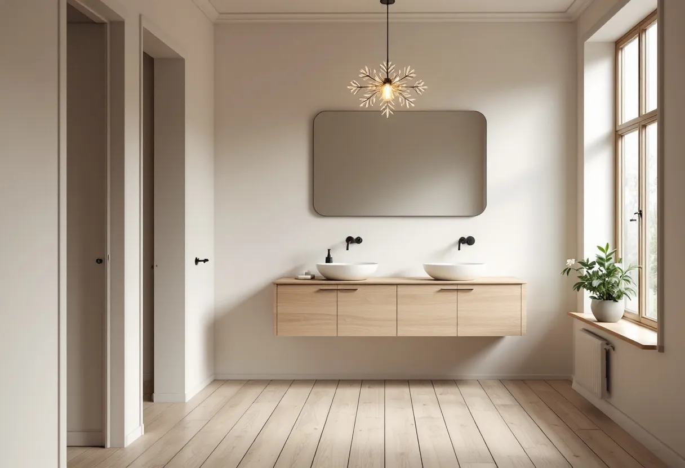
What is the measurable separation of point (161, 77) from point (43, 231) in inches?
77.9

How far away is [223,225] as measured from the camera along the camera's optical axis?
4766mm

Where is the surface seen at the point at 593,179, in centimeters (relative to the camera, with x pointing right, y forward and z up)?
(189, 446, 41)

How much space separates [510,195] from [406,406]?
73.8 inches

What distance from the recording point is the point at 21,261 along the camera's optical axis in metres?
2.29

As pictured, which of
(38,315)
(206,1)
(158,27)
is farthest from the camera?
(206,1)

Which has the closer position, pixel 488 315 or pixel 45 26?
pixel 45 26

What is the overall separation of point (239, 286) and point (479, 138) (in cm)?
225

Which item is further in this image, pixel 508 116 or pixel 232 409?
pixel 508 116

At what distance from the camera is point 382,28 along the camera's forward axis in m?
4.72

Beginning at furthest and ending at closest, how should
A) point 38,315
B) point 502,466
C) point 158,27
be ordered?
point 158,27 > point 502,466 > point 38,315

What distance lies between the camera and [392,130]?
4707 millimetres

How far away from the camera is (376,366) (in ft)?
15.5

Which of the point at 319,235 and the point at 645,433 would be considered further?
the point at 319,235

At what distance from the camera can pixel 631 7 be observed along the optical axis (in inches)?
145

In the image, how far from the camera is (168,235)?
4.06 meters

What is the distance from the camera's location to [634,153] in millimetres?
4062

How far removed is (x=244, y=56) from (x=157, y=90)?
0.93 meters

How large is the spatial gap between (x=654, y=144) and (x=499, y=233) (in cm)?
133

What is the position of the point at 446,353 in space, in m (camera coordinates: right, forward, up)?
(0.82, 4.70, -0.95)

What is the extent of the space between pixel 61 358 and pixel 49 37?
135cm

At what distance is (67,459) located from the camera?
2.99m

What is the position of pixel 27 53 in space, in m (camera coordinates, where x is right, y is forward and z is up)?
(-1.23, 2.31, 0.70)
